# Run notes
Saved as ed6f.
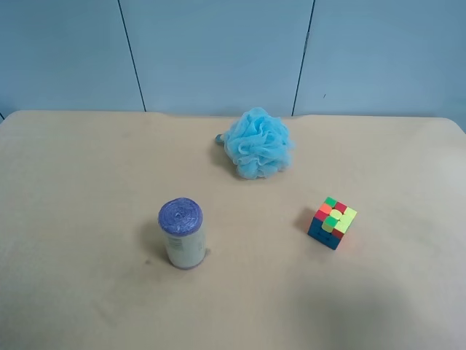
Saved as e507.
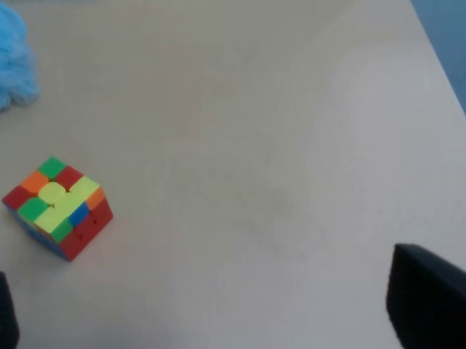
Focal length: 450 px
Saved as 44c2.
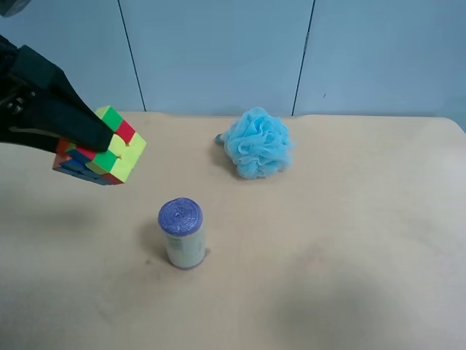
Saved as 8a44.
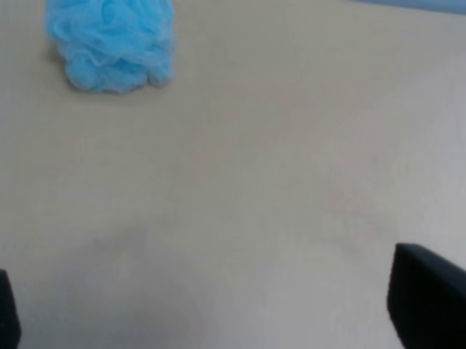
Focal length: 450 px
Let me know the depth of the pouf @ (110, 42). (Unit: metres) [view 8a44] 0.456
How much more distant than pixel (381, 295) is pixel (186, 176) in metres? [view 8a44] 0.071
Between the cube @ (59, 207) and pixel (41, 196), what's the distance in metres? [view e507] 0.019
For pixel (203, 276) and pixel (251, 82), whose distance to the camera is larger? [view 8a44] pixel (251, 82)
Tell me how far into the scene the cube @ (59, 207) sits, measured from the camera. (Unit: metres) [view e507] 0.347
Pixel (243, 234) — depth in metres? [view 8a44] 0.407
